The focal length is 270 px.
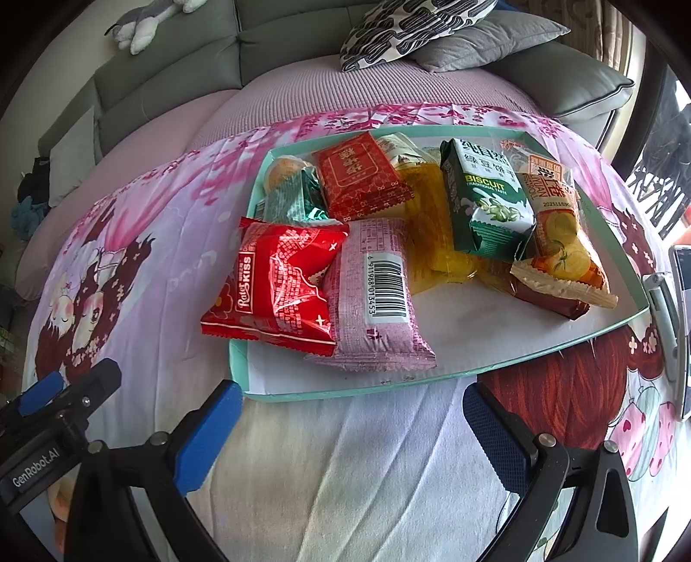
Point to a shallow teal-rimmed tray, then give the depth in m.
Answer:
(454, 372), 0.138 m

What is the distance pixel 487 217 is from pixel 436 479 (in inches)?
5.15

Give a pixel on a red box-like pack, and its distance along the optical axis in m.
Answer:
(362, 177), 0.172 m

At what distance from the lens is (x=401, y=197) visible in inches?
6.35

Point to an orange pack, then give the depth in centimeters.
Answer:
[557, 233], 9.9 centimeters

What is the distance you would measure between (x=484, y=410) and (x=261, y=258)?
112mm

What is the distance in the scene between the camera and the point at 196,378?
158 mm

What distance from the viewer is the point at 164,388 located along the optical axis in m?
0.16

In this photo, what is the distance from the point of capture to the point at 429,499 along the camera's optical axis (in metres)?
0.11

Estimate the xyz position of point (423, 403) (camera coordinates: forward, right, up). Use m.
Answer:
(0.134, 0.040, -0.054)

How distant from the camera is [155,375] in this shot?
162 mm

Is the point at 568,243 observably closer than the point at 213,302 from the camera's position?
Yes

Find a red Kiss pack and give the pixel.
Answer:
(276, 285)

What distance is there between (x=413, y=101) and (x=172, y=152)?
19.58 inches

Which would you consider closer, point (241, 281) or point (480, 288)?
point (241, 281)

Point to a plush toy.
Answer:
[143, 26]

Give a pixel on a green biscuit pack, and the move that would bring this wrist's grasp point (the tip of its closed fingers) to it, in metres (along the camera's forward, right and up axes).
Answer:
[483, 202], offset (-0.030, 0.057, 0.081)

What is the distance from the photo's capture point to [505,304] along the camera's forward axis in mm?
151

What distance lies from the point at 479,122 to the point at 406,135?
0.15 metres

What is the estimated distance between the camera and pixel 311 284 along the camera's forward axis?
5.17 inches

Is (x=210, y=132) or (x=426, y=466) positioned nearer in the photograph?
(x=426, y=466)

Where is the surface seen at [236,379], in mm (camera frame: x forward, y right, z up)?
(124, -59, -39)

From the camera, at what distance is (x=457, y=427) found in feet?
0.41
